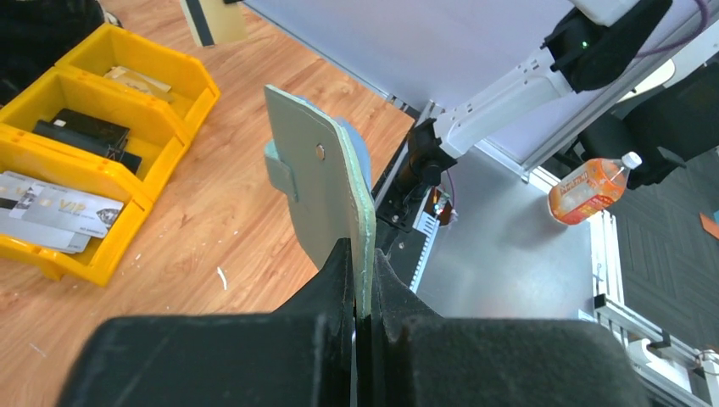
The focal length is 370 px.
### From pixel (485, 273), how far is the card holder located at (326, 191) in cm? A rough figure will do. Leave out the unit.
59

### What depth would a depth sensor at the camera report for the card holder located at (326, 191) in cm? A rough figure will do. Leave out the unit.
15

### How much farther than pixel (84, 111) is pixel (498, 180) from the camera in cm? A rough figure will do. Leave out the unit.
34

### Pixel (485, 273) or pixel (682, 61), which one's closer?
pixel (485, 273)

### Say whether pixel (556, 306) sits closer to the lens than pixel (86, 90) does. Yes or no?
no

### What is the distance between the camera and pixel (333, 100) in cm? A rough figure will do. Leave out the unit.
77

